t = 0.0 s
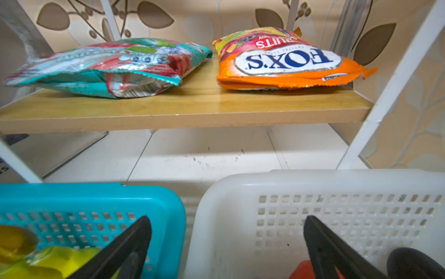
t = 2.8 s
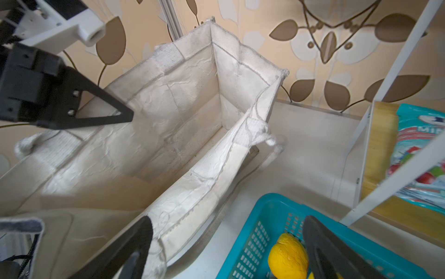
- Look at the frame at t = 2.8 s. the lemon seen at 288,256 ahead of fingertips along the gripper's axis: 3.0 inches
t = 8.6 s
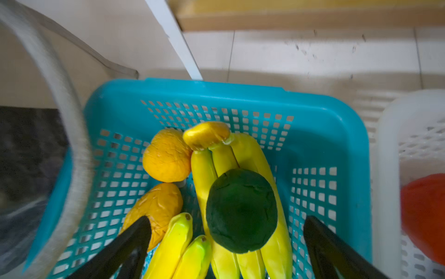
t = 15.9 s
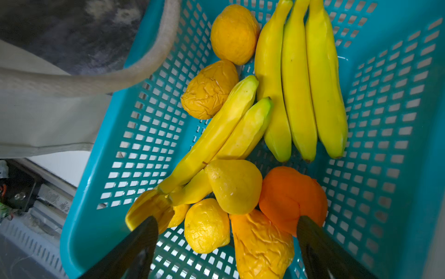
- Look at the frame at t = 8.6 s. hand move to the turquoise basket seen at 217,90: 0.3 inches to the left; 2.2 inches up; 3.3 inches forward
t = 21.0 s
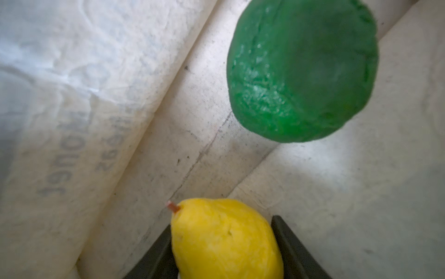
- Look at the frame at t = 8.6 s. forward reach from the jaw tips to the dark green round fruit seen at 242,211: 1.1 inches
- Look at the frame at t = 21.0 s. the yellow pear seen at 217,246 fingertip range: 1.3 inches
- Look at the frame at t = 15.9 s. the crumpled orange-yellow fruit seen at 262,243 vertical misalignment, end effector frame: 2.6 inches down
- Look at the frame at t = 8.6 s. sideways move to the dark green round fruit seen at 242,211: 0.5 inches to the right
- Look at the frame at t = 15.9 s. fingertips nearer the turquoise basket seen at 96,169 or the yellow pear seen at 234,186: the yellow pear
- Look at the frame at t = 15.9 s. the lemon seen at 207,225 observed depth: 6.9 inches
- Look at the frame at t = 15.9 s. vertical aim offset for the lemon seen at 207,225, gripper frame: 3.0 inches down
